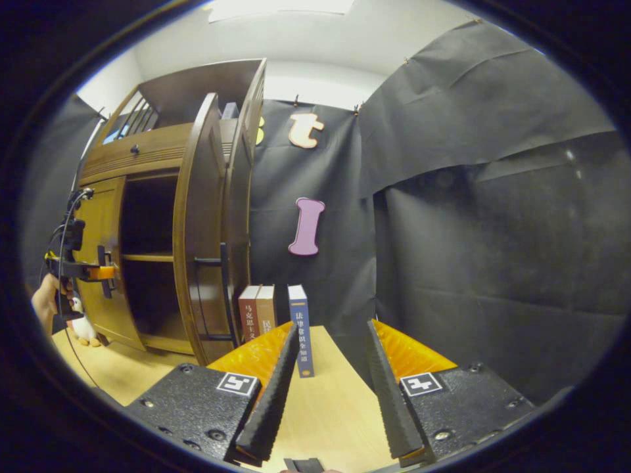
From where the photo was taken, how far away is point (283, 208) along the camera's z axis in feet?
3.705

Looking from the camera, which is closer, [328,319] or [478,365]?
[478,365]

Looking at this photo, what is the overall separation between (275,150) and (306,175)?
253mm

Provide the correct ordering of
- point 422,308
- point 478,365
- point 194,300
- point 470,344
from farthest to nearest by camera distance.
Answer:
point 422,308 → point 470,344 → point 194,300 → point 478,365

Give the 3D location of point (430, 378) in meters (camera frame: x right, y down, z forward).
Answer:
(0.045, 0.065, 0.057)

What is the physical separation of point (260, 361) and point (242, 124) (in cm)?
59.8

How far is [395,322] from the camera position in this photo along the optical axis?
883 mm

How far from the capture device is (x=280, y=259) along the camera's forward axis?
112.7 cm

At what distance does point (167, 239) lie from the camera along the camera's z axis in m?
0.702

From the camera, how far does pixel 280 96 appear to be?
45.55 inches

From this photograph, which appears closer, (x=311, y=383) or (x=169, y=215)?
(x=311, y=383)

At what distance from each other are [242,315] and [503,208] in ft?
2.398

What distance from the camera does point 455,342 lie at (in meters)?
0.478

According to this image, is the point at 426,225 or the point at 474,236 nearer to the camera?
the point at 474,236

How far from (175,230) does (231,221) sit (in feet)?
1.180

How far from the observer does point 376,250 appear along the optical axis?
3.684ft

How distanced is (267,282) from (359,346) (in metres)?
0.743

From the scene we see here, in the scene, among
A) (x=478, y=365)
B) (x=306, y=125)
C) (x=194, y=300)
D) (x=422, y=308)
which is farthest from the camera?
(x=306, y=125)

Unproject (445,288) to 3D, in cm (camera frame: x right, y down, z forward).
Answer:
(40.5, 18.3, 55.4)

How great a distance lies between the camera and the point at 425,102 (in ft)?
1.874

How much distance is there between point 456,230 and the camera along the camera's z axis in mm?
536

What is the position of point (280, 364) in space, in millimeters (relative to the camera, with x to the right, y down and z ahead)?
(-19, 73, 88)

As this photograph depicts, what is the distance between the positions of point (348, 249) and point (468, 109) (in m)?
1.010
